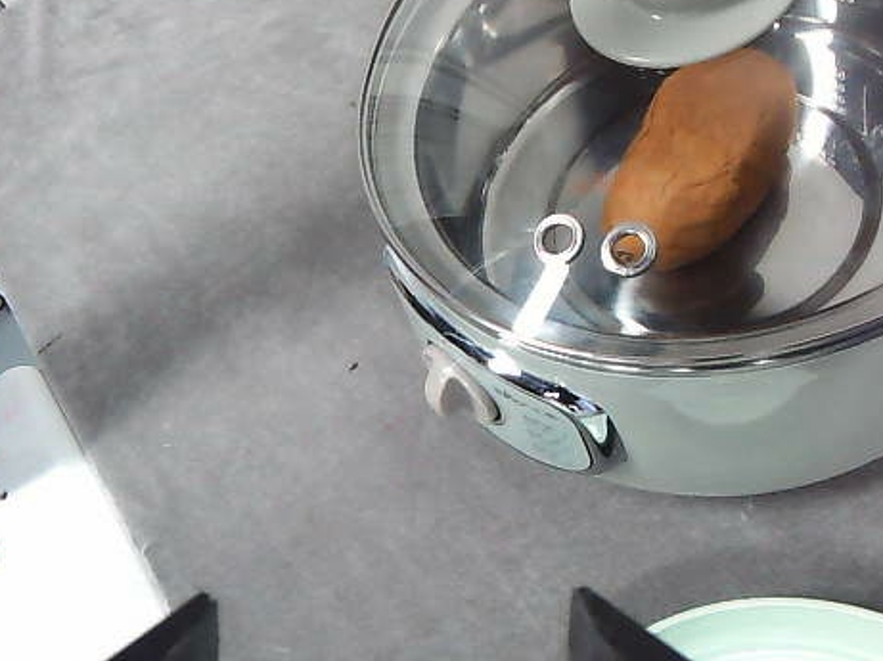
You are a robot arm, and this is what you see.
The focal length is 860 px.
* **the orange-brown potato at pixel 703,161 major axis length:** 8.5 centimetres
